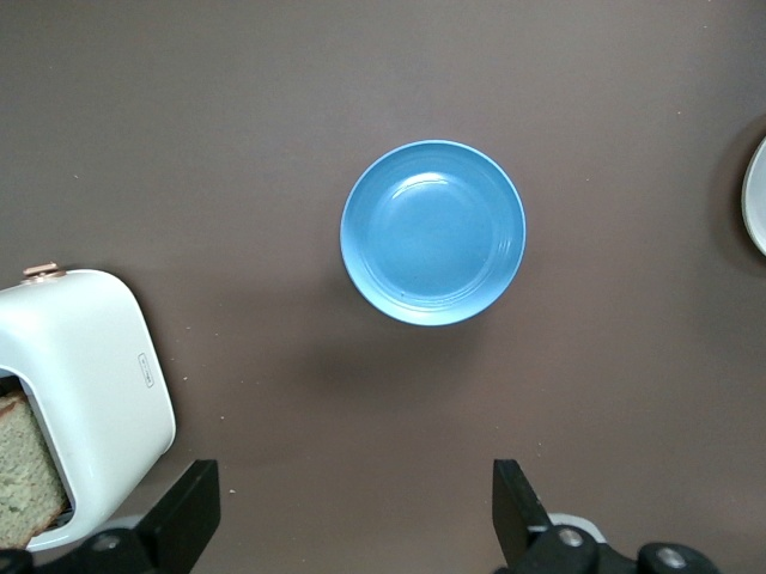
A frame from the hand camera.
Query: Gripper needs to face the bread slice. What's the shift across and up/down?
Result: 27.4 centimeters to the left, 12.0 centimeters down
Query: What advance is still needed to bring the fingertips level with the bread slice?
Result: 19.5 centimeters
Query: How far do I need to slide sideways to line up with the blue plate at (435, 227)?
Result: 6.3 centimeters to the right
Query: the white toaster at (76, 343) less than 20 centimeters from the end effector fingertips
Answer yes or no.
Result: no
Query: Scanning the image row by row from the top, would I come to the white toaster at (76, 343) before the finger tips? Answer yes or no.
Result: yes
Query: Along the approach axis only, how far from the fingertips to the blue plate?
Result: 35.9 centimeters
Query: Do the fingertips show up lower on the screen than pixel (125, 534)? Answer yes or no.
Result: no
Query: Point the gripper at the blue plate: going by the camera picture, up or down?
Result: up
